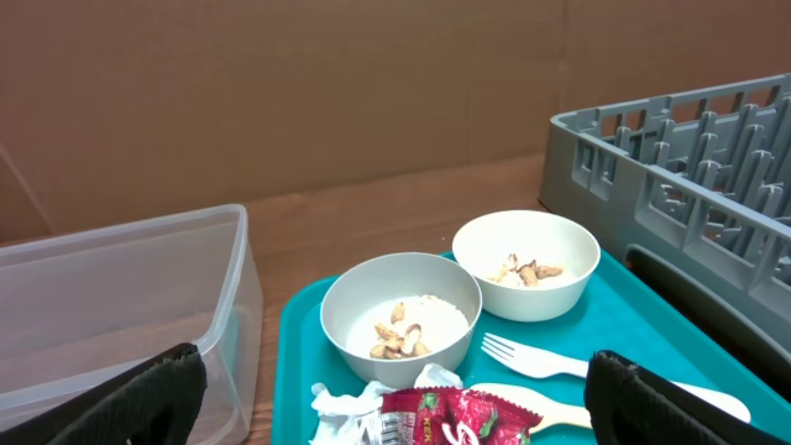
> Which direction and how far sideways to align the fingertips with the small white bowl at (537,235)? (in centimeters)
14.0 cm to the right
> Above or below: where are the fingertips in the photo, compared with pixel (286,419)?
above
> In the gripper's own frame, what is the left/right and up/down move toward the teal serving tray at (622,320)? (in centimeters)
18.1 cm to the right, 13.7 cm down
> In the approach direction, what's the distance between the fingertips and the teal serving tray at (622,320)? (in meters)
0.182 m
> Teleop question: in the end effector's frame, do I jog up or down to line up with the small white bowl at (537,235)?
down
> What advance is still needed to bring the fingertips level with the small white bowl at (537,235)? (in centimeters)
28.4 cm
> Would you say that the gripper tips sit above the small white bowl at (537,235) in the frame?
no
